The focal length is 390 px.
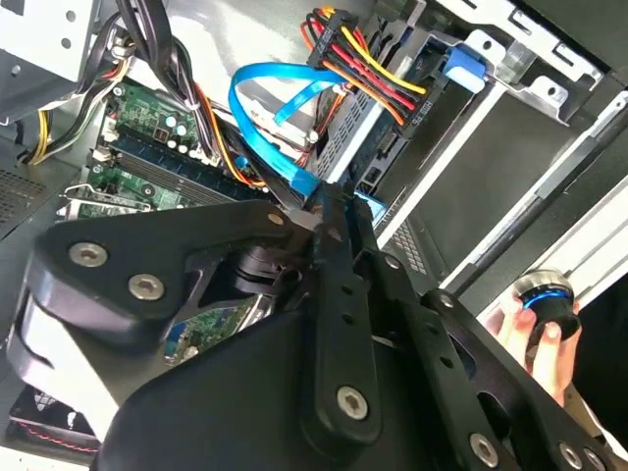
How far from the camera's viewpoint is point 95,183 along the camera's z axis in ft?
1.078

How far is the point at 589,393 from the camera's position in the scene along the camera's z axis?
0.542m

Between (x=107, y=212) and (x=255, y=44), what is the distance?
0.198m

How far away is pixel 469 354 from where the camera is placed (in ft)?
0.347

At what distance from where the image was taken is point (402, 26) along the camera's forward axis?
19.6 cm

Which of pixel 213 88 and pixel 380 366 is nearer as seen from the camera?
pixel 380 366

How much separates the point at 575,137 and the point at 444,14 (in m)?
0.077

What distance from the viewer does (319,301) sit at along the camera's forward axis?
0.269ft

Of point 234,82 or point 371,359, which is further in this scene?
point 234,82

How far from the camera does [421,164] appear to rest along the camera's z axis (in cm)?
18.3

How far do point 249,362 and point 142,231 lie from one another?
0.117 feet

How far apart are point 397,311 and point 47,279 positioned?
75 millimetres

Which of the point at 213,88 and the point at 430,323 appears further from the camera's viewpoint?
the point at 213,88

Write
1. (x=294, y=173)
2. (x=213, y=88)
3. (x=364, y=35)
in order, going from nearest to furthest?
(x=294, y=173), (x=364, y=35), (x=213, y=88)

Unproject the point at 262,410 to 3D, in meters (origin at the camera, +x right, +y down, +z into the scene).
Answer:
(-0.008, 0.029, 0.063)

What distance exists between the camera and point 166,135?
0.304m

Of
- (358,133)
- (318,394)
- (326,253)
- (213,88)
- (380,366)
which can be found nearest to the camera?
(318,394)

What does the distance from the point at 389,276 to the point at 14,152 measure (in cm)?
33.8

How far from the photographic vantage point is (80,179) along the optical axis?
0.331 meters

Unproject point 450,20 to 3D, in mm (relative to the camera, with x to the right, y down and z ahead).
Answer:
(56, -86, 156)

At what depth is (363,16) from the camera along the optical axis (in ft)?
0.918

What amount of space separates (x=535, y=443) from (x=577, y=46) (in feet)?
0.444

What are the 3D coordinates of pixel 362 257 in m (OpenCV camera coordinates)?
(0.017, 0.008, 0.129)
